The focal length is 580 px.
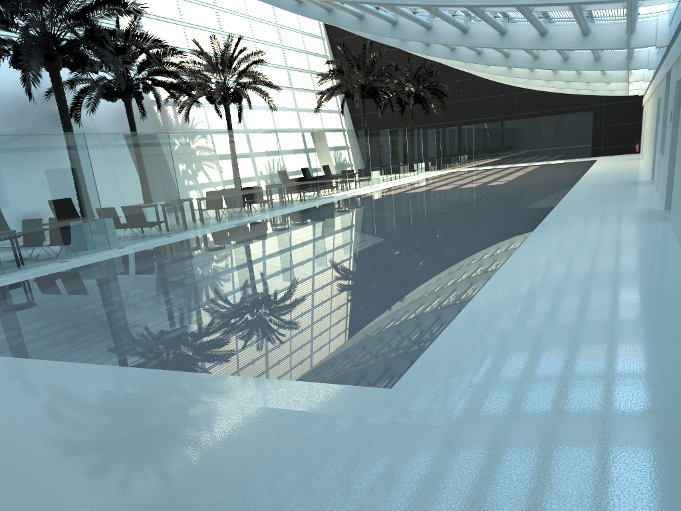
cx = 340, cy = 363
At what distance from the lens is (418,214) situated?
15.1 m

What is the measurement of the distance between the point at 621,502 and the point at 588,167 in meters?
28.8

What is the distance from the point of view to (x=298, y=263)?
9746 mm

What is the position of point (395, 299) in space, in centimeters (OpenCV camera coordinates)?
(64, -75, 679)

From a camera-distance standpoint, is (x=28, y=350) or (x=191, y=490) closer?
(x=191, y=490)

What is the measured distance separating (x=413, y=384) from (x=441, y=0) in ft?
25.5

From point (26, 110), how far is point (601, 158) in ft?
98.0

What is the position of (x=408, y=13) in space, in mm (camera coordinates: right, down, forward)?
(1561, -8008, 13280)

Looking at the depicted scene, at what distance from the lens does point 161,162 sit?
15.4m

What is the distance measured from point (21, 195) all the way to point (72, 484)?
1076cm

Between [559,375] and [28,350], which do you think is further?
[28,350]

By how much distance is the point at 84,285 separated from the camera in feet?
32.1

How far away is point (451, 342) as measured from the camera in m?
5.08

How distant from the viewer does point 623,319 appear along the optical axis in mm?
5113

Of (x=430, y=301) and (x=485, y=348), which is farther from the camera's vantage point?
(x=430, y=301)

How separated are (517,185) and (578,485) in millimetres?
20191

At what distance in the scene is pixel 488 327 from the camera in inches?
210

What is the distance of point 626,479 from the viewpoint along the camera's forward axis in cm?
278

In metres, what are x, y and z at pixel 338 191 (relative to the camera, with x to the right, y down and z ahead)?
(-0.10, -7.39, 24.99)

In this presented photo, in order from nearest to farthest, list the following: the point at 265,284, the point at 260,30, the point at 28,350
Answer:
the point at 28,350 → the point at 265,284 → the point at 260,30

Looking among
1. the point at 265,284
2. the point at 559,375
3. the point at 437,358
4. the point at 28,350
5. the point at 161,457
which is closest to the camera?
the point at 161,457

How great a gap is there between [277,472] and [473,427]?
118 centimetres

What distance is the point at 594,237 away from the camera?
916cm
